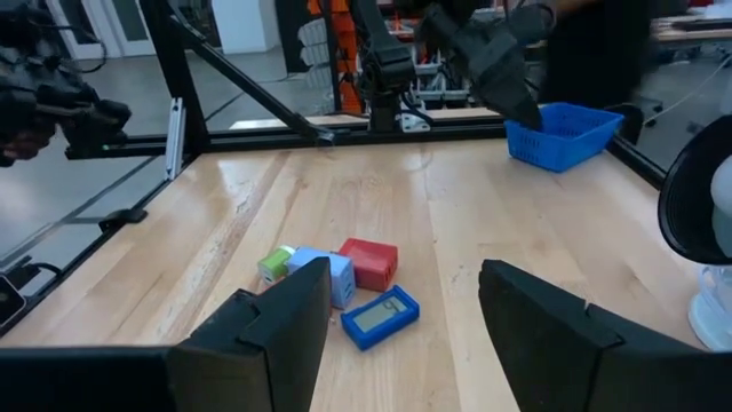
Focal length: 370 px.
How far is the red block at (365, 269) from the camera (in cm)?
37.8
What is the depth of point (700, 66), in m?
3.652
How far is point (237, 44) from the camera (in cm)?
487.5
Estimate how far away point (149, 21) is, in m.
0.594
